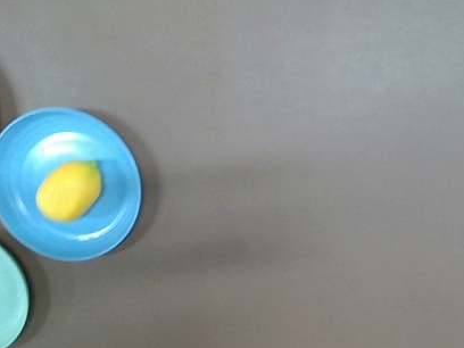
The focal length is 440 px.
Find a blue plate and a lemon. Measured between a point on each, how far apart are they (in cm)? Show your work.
Blue plate: at (54, 135), depth: about 57.4 cm
Lemon: at (68, 191), depth: about 53.4 cm
Gap in the image plane: about 8.6 cm
Depth gap = 57.4 - 53.4 = 4.0 cm
Distance = sqrt(gap in the image plane^2 + depth gap^2) = sqrt(8.6^2 + 4.0^2) = 9.5 cm
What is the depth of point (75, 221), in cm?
59.4
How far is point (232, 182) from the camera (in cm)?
59.1
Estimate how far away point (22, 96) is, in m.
0.57
